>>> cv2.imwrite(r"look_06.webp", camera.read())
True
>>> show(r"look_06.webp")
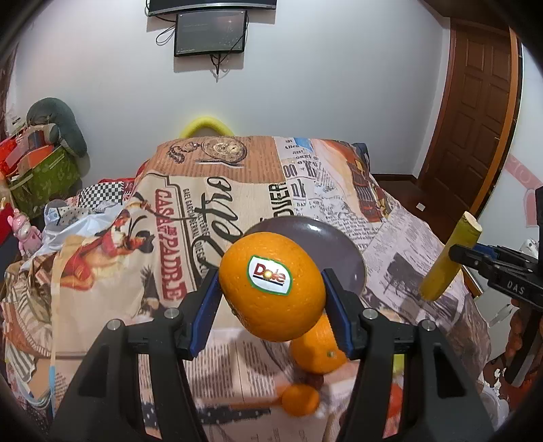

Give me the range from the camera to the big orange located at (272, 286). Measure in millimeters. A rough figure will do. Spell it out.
Eighty-three millimetres

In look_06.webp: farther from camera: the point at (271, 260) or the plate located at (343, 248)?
The plate located at (343, 248)

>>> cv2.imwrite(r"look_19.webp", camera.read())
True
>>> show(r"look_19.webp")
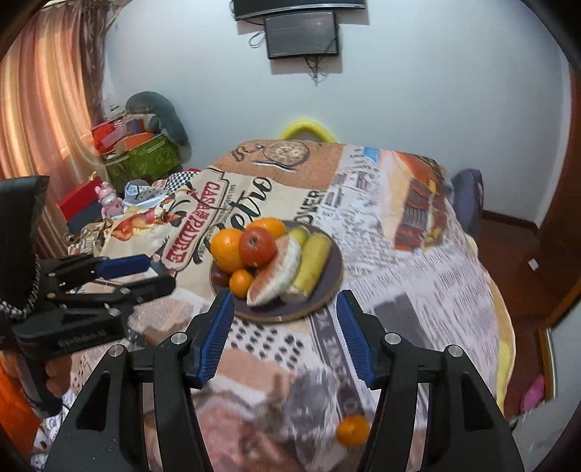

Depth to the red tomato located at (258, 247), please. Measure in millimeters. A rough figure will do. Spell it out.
Two hundred sixty-five millimetres

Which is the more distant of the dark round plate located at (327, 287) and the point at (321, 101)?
The point at (321, 101)

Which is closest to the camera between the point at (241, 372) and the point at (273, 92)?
The point at (241, 372)

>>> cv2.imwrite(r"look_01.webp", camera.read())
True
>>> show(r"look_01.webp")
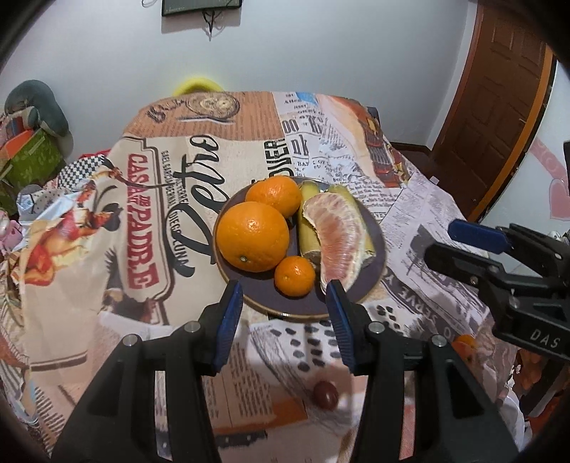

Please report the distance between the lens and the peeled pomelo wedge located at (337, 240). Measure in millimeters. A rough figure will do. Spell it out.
One hundred ninety-five millimetres

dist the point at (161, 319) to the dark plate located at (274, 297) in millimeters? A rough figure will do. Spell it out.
One hundred fifteen millimetres

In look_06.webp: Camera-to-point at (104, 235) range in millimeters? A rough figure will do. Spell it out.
Two hundred forty-nine millimetres

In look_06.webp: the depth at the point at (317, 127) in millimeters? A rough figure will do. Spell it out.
One thousand three hundred seventy-six millimetres

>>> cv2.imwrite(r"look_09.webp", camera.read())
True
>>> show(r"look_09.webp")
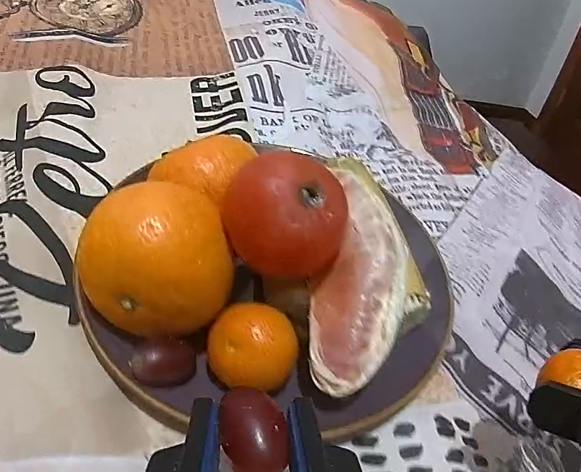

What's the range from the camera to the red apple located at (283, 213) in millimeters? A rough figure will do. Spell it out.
One hundred fifty-five millimetres

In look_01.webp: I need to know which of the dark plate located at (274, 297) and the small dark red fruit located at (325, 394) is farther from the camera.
The dark plate

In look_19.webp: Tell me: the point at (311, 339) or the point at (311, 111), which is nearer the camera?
The point at (311, 339)

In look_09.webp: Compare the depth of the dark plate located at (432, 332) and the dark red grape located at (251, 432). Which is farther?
The dark plate

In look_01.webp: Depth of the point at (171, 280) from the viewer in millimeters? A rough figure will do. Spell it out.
One hundred ninety-nine millimetres

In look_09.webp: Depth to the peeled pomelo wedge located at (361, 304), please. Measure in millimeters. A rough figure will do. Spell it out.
One hundred seventy-three millimetres

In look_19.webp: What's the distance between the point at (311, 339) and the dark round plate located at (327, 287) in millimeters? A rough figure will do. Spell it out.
Seventy-two millimetres

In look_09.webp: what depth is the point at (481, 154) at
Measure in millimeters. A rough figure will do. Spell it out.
Three hundred ninety-eight millimetres

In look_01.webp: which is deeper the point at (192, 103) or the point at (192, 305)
The point at (192, 103)

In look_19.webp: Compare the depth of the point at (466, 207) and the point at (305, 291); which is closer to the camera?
The point at (305, 291)

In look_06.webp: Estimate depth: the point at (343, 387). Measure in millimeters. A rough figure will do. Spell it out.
One hundred sixty-five millimetres

